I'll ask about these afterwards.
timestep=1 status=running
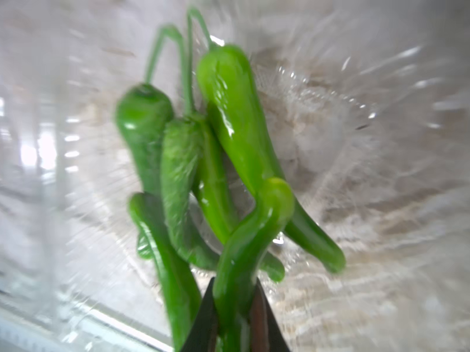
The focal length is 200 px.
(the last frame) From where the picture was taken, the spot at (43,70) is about 11.0 cm away.
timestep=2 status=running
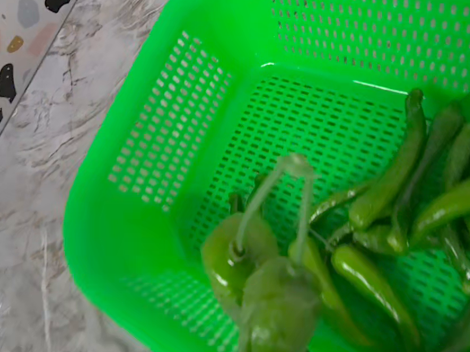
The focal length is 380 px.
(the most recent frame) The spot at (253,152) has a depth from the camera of 34.3 cm.
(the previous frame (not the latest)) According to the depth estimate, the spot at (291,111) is 9.8 cm from the camera.
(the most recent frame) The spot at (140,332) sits 22.8 cm from the camera.
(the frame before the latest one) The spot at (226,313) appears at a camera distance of 6.9 cm.
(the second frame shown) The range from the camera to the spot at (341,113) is 31.7 cm.
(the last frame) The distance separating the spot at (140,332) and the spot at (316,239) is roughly 13.6 cm.
